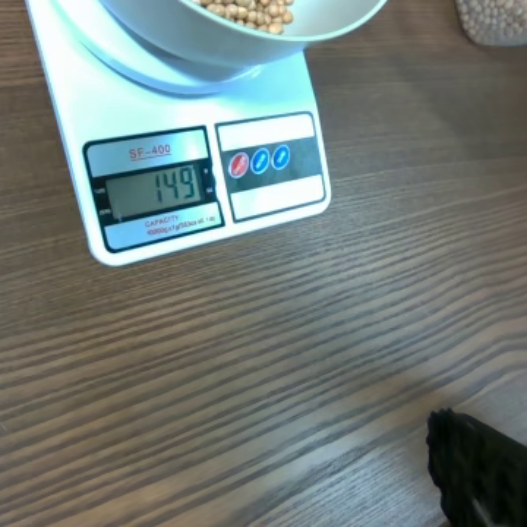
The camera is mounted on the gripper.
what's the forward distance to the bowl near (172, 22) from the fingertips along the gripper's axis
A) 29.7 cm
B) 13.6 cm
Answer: B) 13.6 cm
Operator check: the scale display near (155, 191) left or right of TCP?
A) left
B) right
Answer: A) left
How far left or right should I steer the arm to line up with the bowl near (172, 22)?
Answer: Left by 1.9 cm
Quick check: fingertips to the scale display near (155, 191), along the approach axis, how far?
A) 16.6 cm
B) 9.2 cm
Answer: A) 16.6 cm
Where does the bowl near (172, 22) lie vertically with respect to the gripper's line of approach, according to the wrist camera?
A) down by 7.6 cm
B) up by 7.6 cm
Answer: B) up by 7.6 cm
